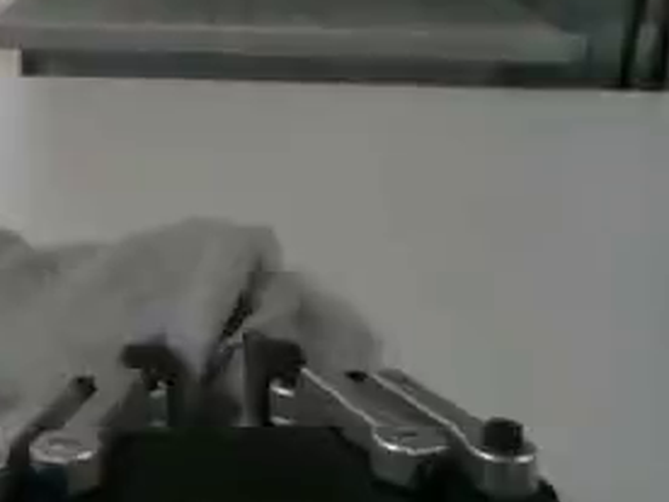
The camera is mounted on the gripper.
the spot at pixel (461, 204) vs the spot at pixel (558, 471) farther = the spot at pixel (461, 204)
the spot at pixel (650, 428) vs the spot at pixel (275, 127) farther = the spot at pixel (275, 127)
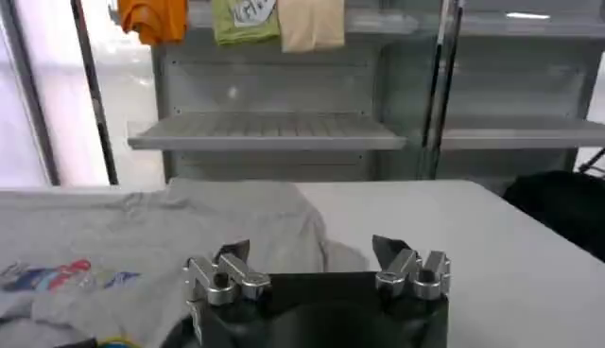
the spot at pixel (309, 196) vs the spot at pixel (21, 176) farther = the spot at pixel (21, 176)
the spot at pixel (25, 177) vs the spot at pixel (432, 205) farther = the spot at pixel (25, 177)
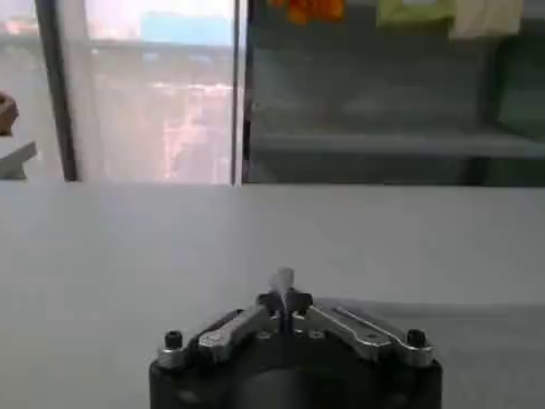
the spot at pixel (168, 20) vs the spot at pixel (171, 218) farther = the spot at pixel (168, 20)
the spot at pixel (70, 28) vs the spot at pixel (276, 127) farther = the spot at pixel (70, 28)
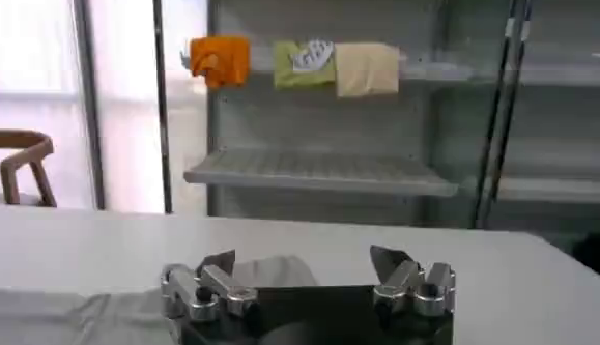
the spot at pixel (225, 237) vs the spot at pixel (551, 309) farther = the spot at pixel (225, 237)
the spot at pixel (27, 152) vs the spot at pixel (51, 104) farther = the spot at pixel (51, 104)
